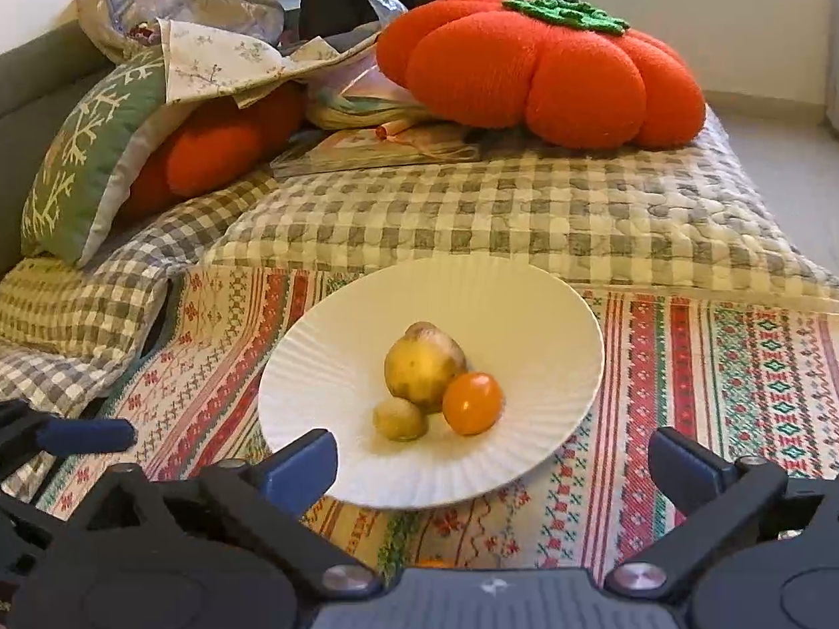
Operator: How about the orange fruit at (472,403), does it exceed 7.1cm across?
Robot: No
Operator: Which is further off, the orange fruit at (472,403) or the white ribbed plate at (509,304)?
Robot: That's the white ribbed plate.
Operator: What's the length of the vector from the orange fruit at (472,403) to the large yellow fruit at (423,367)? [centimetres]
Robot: 3.9cm
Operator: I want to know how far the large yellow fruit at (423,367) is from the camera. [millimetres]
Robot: 289mm, roughly.
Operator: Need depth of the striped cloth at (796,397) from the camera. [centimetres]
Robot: Looks like 28.6cm.
